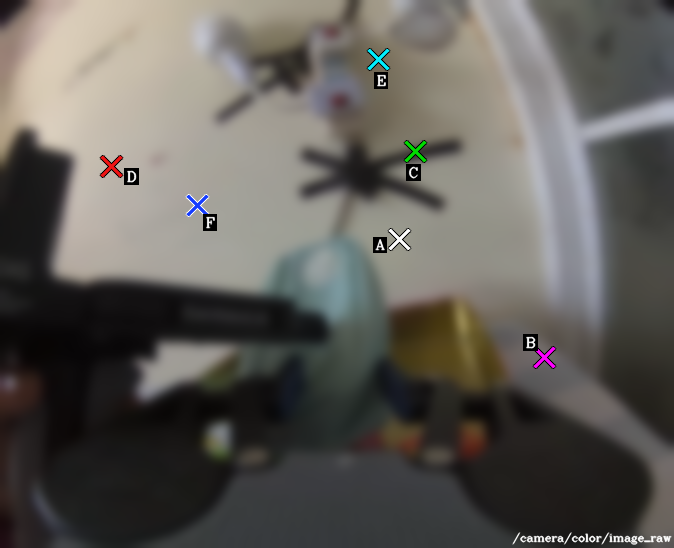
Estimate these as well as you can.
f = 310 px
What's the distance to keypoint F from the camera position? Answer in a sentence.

From the lens, keypoint F is about 44 centimetres away.

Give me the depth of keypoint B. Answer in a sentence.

The camera is separated from keypoint B by 30 centimetres.

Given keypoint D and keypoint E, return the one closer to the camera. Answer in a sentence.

Out of keypoint D and keypoint E, closest to the camera is keypoint E.

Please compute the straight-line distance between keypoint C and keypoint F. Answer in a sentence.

A string stretched from keypoint C to keypoint F would measure 34 centimetres.

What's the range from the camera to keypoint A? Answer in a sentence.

Keypoint A is at a depth of 43 centimetres.

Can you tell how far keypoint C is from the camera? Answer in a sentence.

Looking through the camera, keypoint C is about 40 centimetres away.

